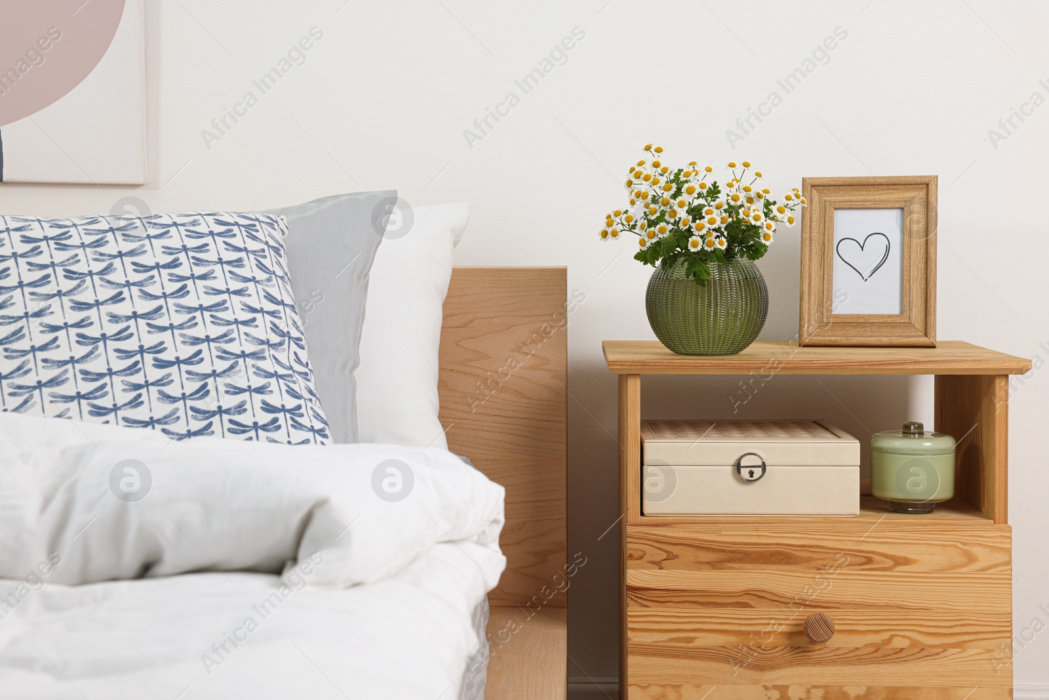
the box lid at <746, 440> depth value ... 1.2 m
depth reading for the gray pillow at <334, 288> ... 1.2 m
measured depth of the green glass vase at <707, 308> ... 1.2 m
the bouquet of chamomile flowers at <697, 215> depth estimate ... 1.2 m
